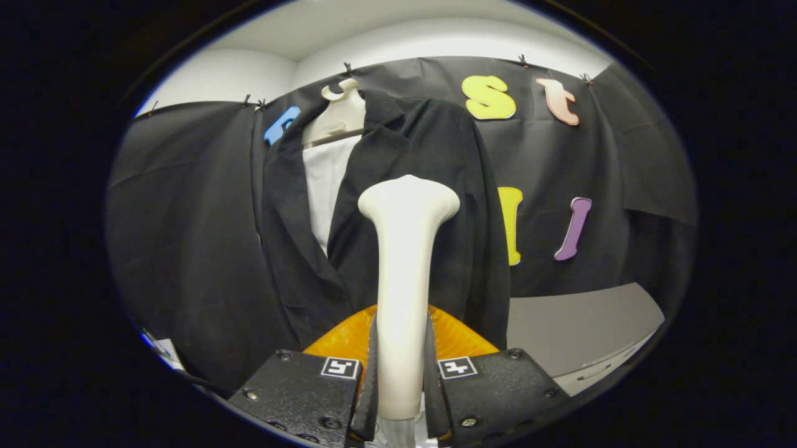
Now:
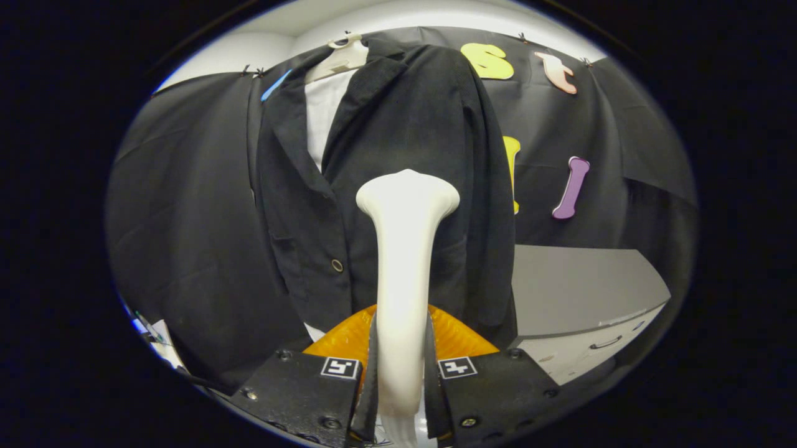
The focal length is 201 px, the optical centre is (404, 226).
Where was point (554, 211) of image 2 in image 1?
[556, 255]
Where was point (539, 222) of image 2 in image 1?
[539, 268]
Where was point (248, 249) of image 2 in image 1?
[255, 291]
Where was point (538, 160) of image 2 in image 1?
[541, 207]
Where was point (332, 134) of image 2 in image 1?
[335, 222]
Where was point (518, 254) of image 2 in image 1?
[513, 307]
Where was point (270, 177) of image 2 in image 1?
[277, 250]
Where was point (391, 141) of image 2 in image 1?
hidden
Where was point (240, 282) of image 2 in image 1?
[248, 321]
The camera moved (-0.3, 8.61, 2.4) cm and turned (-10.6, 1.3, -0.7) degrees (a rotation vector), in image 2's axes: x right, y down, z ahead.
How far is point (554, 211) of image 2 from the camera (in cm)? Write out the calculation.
Same point in image 1: (556, 255)
Lens distortion: too large to triangulate
Estimated depth ≈ 59.8 cm
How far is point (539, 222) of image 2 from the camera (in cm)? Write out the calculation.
Same point in image 1: (539, 268)
Lens distortion: too large to triangulate
Estimated depth ≈ 62.7 cm
